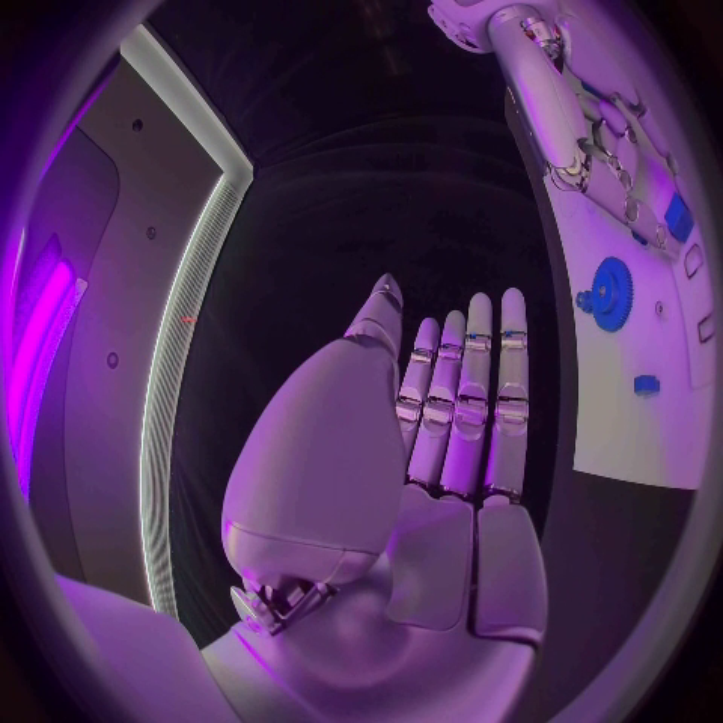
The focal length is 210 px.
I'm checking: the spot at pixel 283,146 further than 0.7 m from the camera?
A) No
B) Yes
B
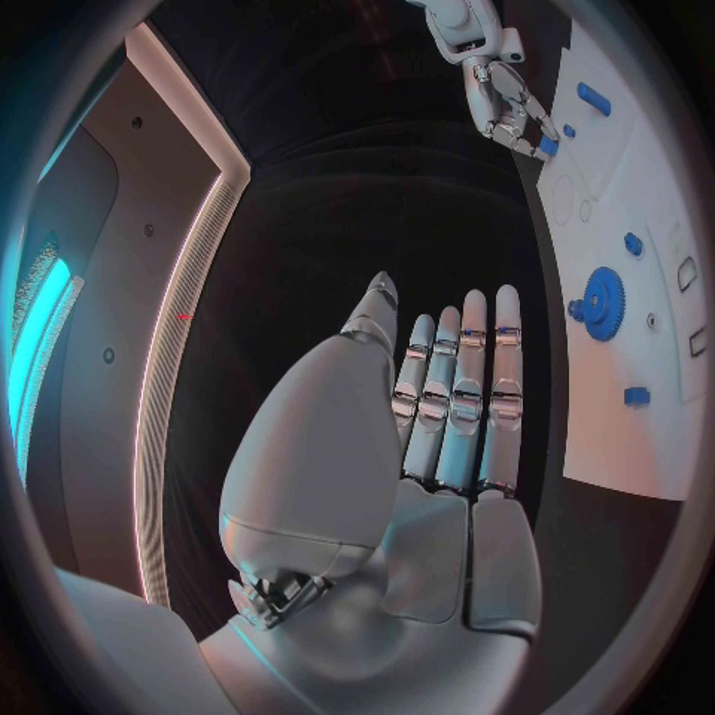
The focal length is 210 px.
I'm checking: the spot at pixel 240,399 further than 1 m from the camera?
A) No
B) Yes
A
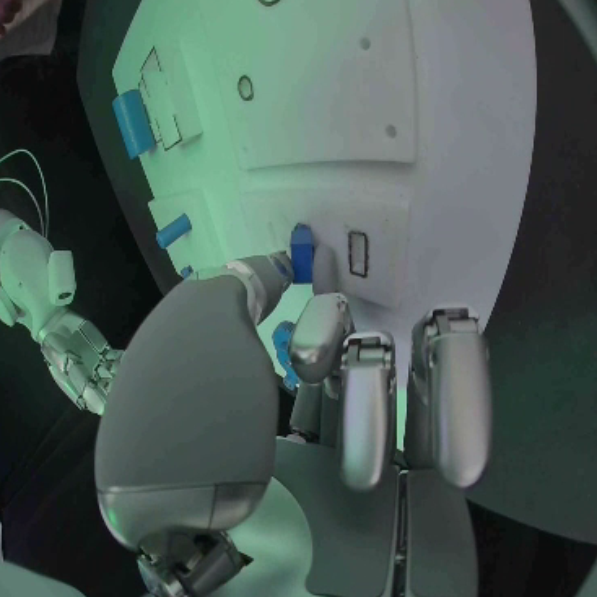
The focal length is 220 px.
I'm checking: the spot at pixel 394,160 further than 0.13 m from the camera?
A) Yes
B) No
B
